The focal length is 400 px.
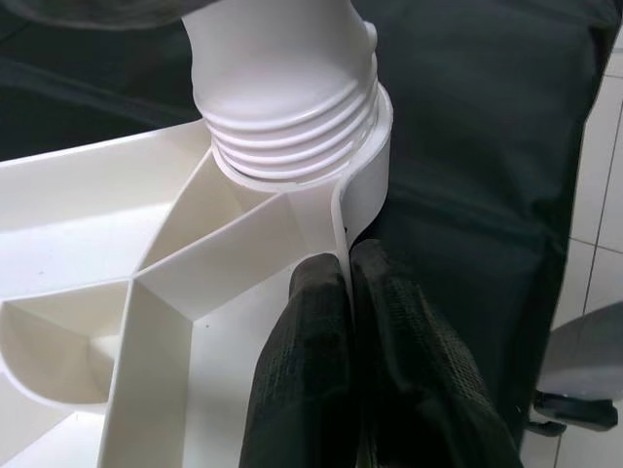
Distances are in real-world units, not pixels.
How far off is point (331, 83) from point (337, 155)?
2.3 centimetres

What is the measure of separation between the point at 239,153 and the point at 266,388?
6.9 cm

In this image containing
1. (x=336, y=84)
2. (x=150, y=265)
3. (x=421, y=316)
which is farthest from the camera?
(x=150, y=265)

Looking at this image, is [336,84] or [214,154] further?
[214,154]

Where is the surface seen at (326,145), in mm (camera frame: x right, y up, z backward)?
(3, 23, -102)

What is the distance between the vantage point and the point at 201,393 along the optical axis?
13.1 centimetres

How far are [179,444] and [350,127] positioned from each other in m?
0.102

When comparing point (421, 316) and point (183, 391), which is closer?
point (421, 316)

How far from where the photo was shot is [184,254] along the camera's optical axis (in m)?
0.121

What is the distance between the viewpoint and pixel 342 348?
0.202 ft

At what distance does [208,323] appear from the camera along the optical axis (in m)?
0.134

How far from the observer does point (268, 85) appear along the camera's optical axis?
9.3cm

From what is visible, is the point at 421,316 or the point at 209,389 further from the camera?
the point at 209,389

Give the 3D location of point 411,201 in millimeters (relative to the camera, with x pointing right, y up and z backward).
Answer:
(37, 12, -149)

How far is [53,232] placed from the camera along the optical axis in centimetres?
17.8

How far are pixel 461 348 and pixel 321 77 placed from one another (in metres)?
0.063

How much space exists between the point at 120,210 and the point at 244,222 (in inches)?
3.07

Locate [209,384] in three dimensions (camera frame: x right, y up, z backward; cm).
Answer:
(-3.5, -5.0, -13.1)

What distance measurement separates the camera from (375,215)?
0.138 meters

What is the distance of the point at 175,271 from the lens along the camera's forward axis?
0.395 ft

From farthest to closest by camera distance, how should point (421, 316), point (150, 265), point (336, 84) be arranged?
point (150, 265), point (336, 84), point (421, 316)

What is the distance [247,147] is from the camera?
0.342 feet
